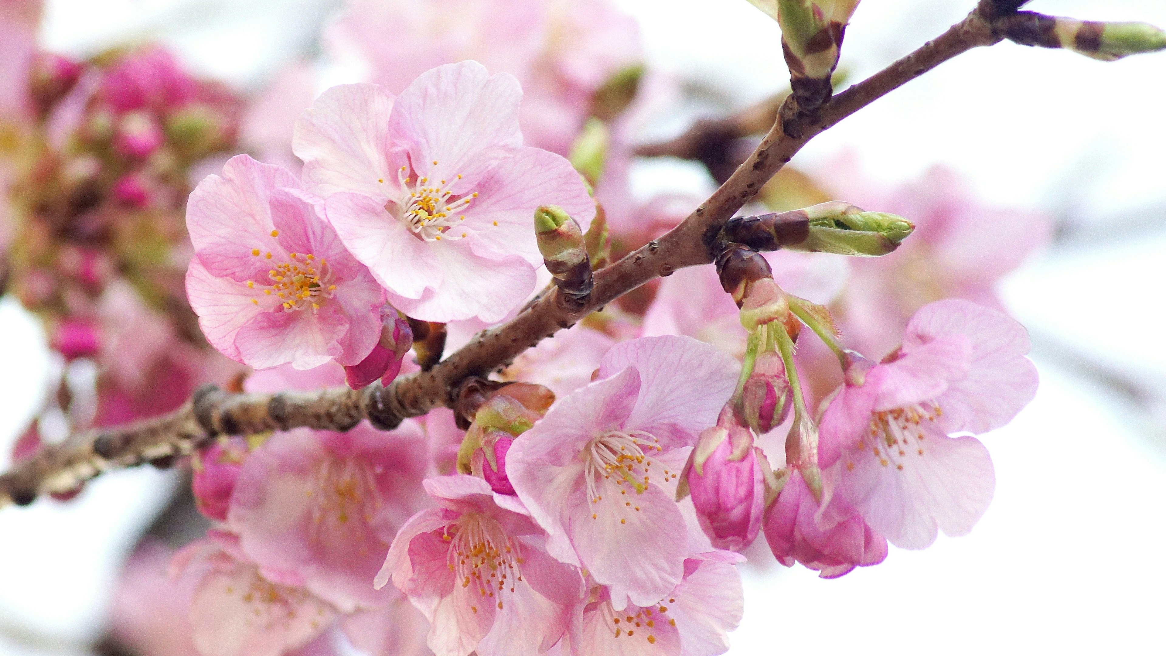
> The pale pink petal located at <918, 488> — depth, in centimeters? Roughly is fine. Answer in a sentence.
The pale pink petal located at <918, 488> has a depth from the camera of 14 cm.
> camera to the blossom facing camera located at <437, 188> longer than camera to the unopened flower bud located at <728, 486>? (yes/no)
yes
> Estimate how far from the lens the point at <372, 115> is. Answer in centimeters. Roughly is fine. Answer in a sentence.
Measured from the camera, the point at <372, 115> is 14 cm away.
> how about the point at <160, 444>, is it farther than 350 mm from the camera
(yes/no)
no
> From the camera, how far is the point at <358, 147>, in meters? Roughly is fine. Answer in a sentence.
The z-distance from the camera to the point at <358, 147> is 0.14 m.
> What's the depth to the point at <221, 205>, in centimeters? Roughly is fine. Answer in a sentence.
The depth of the point at <221, 205> is 14 cm.
